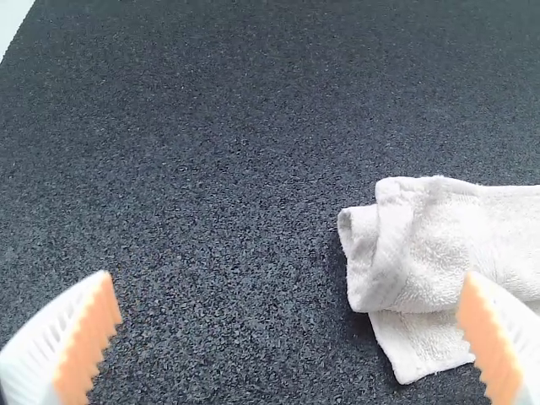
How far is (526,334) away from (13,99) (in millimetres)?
390

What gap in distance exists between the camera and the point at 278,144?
31.3 centimetres

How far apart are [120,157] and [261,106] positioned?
110 millimetres

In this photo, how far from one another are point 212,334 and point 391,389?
9.7 centimetres

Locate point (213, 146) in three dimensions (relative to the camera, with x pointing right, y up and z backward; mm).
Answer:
(-54, 43, -306)

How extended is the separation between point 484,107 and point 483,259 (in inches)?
7.59

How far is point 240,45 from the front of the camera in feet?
1.248

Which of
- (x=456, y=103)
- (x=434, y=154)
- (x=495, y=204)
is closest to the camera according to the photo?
(x=495, y=204)

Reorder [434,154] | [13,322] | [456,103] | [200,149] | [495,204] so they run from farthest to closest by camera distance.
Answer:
1. [456,103]
2. [434,154]
3. [200,149]
4. [495,204]
5. [13,322]

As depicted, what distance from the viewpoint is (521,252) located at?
254 mm

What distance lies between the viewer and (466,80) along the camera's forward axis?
0.397 m

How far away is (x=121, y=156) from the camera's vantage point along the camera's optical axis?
0.956ft

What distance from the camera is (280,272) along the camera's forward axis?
0.839 ft

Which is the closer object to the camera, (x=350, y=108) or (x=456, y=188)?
(x=456, y=188)

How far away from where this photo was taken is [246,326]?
23.4 centimetres

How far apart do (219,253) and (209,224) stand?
0.021 m

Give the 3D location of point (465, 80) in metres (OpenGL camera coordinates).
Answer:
(0.161, 0.123, -0.397)

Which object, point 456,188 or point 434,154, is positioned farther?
point 434,154

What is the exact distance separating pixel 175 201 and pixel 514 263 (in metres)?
0.209

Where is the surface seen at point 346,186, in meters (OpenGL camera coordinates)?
(0.033, 0.015, -0.298)

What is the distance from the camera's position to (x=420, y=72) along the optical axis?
1.281ft

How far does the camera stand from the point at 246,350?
0.226 m
